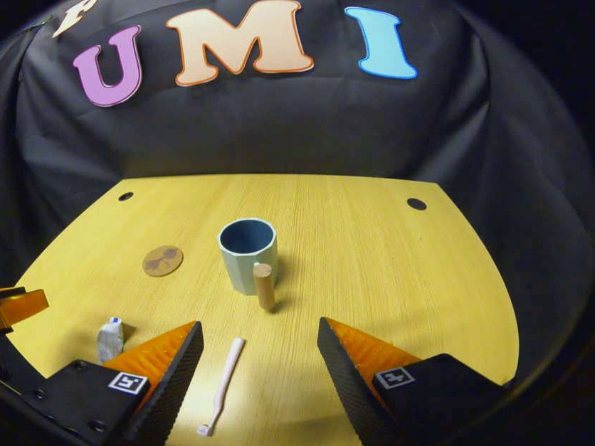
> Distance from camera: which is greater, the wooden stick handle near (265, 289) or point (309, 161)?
Point (309, 161)
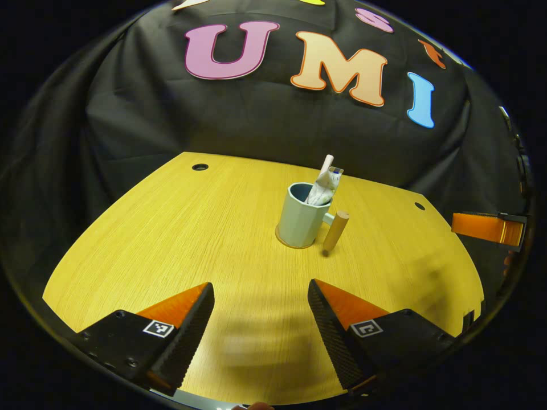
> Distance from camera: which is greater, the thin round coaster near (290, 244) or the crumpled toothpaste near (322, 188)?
The thin round coaster
